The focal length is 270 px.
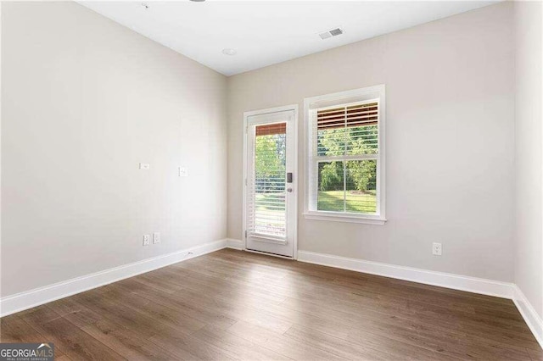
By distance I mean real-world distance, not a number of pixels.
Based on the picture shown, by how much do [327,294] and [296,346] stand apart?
3.02 ft

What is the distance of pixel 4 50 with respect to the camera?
224cm

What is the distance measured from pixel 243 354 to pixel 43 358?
128cm

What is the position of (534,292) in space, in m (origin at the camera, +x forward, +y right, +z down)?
(2.06, 2.01, 0.86)

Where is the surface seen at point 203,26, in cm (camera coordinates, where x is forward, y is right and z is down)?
(309, -78, -177)

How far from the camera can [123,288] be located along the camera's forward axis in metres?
2.81

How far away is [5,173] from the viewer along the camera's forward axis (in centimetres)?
223

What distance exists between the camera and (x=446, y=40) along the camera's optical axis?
2885 millimetres

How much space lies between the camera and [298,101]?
151 inches

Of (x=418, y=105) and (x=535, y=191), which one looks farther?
(x=418, y=105)

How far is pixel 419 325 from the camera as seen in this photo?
2086mm

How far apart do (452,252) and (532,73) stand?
176cm

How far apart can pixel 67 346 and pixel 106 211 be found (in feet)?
4.66

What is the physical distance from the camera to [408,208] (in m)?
3.08

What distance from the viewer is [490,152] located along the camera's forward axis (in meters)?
2.67

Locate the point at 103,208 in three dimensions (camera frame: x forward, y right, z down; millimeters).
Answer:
(2910, -1809, 298)

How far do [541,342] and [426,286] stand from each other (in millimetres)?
1069

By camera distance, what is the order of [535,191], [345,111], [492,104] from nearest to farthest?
1. [535,191]
2. [492,104]
3. [345,111]

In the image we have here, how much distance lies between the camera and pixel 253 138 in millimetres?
4293

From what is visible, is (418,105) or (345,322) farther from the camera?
(418,105)

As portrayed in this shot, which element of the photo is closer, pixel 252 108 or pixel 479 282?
pixel 479 282

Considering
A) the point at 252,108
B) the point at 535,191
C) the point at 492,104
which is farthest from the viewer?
the point at 252,108

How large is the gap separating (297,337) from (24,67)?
317 cm
